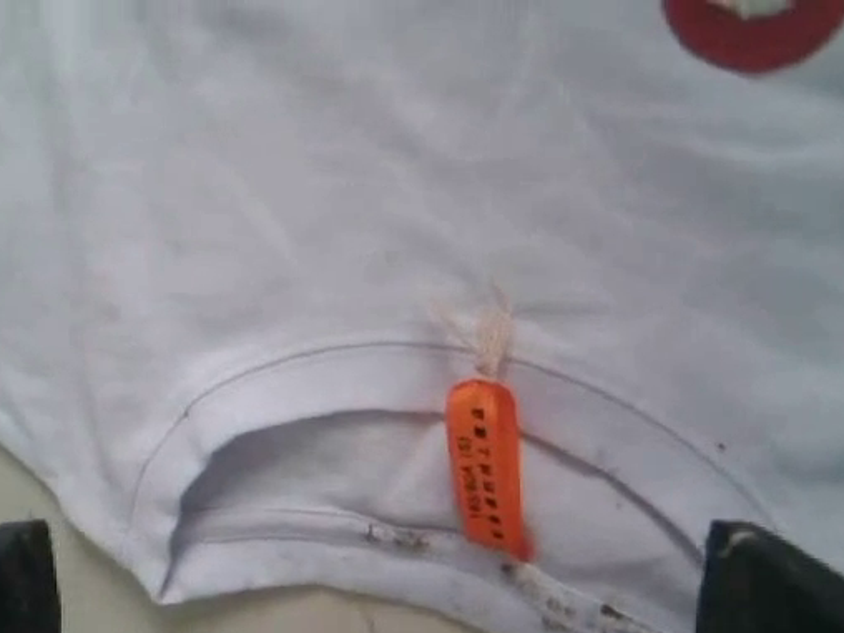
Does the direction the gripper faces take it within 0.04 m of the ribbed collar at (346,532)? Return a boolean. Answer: false
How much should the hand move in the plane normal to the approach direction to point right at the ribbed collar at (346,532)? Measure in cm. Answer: 1.0 cm left, 5.8 cm down
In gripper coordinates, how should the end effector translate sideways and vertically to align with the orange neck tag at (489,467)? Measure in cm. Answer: 2.7 cm right, 2.5 cm down
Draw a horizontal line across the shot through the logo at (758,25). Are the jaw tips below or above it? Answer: below
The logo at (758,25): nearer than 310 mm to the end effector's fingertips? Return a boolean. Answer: true
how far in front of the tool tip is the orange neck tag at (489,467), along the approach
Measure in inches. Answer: 3.2 in
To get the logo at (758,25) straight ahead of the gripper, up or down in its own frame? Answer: up
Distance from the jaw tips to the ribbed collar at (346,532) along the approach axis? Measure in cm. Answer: 10.4 cm
